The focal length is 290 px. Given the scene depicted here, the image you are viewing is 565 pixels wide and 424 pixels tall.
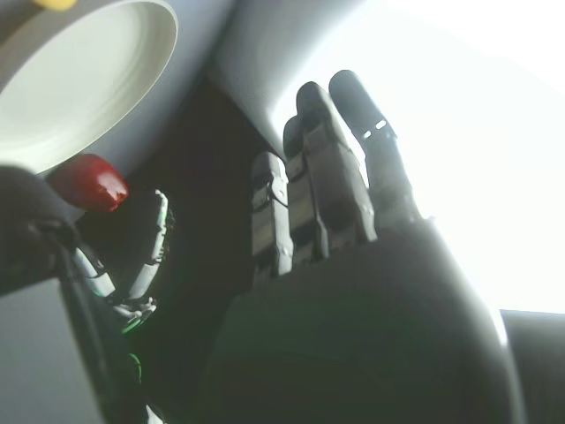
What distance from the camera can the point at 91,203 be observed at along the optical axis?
37.9 centimetres
